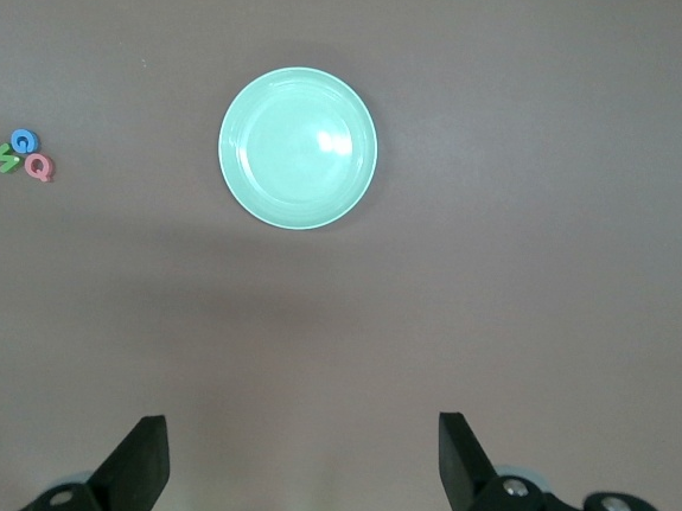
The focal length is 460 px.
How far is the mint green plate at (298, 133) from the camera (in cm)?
57.1
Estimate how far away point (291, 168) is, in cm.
59.9
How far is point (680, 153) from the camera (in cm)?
57.8
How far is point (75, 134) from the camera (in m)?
0.60
